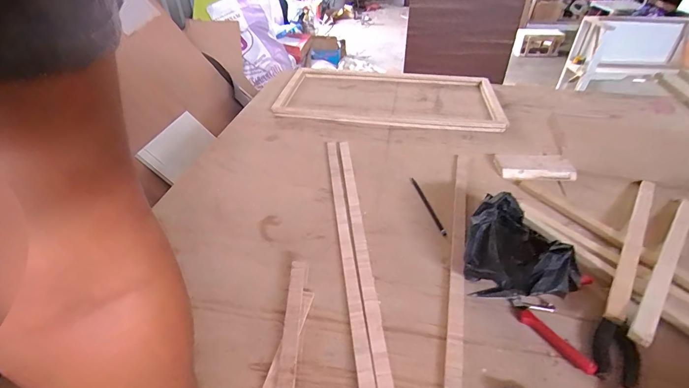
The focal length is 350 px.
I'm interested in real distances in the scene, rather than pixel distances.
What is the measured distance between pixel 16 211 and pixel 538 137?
3.231ft

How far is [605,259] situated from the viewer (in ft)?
1.852

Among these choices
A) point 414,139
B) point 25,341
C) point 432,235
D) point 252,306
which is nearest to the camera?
point 25,341

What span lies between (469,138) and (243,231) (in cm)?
60.6

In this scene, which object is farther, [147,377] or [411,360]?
[411,360]

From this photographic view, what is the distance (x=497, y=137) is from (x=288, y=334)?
0.722m

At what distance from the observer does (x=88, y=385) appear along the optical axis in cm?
19.8

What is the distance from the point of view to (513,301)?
0.521 metres

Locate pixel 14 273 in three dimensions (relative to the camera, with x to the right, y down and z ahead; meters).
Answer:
(-0.155, 0.037, 0.165)

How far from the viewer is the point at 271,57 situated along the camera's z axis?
207.4 cm

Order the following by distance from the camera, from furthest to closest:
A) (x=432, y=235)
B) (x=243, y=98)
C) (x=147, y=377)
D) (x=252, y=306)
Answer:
(x=243, y=98)
(x=432, y=235)
(x=252, y=306)
(x=147, y=377)

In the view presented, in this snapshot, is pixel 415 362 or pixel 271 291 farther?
pixel 271 291

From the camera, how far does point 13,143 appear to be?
0.513 feet

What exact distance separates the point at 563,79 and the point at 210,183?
2.521 meters

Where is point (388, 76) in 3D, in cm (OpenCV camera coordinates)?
(14.4, -38.2, 114.5)

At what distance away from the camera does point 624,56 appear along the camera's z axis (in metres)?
1.985

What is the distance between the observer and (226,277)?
0.580 metres

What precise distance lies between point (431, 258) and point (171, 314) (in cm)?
44.3

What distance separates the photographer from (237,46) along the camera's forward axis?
2.068m

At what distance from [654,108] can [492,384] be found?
0.944 meters

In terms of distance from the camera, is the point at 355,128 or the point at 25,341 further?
the point at 355,128

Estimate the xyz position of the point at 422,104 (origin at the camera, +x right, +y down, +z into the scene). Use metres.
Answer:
(0.228, -0.259, 1.020)

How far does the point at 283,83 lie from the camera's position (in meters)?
1.083
